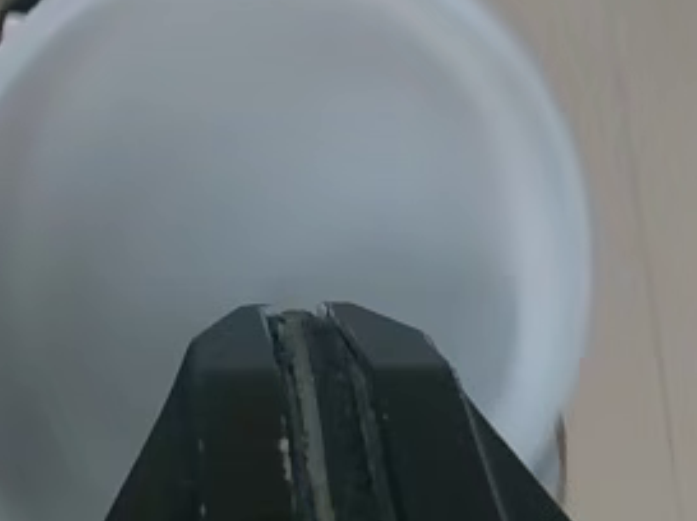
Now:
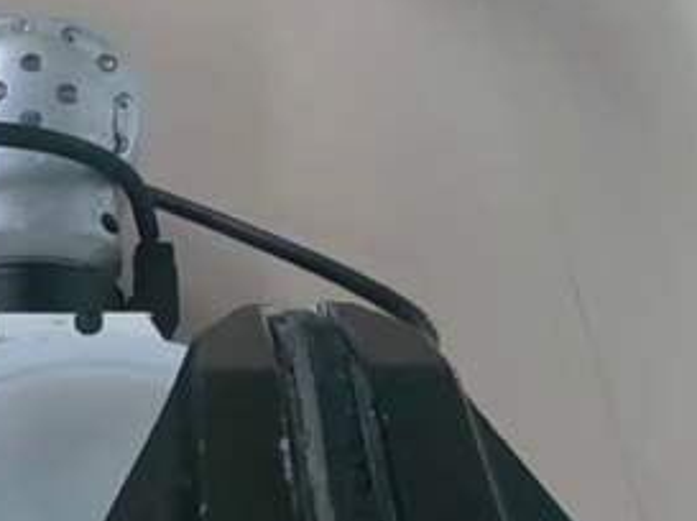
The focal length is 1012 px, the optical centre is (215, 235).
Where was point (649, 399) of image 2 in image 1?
[687, 205]
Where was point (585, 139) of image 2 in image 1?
out of view
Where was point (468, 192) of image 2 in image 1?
out of view
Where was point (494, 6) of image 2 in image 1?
out of view
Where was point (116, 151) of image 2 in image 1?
out of view
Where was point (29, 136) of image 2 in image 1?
out of view
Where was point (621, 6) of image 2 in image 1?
out of view
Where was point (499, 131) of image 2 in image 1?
out of view
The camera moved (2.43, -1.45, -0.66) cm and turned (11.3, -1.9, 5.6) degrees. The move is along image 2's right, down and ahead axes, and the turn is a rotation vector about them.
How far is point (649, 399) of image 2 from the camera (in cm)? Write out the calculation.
In image 1: (687, 205)
Lens distortion: small
Corrected for the turn = (687, 205) rotated by (-11.3, 1.9, -5.6) degrees = (738, 358)
Disparity in x = 738 - 649 = 89 px
Pixels from centre = 738 - 215 = 523 px
Depth = (focal length × move right - pixels from centre × move ahead) / disparity = (1012 × 2.43 - 523 × (-0.66)) / 89 = (2459.16 - (-345.18)) / 89 = 2804.34 / 89 = 31.5 cm
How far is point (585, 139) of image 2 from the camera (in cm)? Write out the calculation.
In image 1: out of view, so can't triangulate
Depth ≈ 37.4 cm
